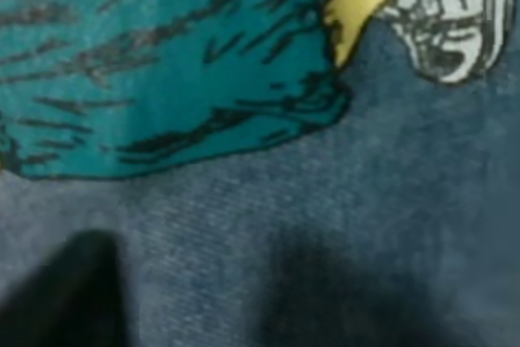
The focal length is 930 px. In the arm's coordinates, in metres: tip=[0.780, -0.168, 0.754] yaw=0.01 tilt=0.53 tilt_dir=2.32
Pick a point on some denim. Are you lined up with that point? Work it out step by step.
Denim: at (511, 240)
Going straight down, the gripper lands at: (387, 274)
Gap right in the image ≈ 0.016 m
Gap up in the image ≈ 0.006 m
Image right, in the arm's axes = (cos(yaw), sin(yaw)) = (cos(0.01), sin(0.01)) = (1.000, 0.010)
Image up, in the arm's axes = (-sin(yaw), cos(yaw)) = (-0.010, 1.000)
Move = gap right * image right + gap up * image up = 0.016 * (1.000, 0.010) + 0.006 * (-0.010, 1.000) = (0.016, 0.006) m
New position = tip + move = (0.780, -0.168) + (0.016, 0.006) = (0.796, -0.162) m
Length of the move = sqrt(0.016^2 + 0.006^2) = 0.017 m
Lined up (within 0.02 m)? 0.017 < 0.02, so yes
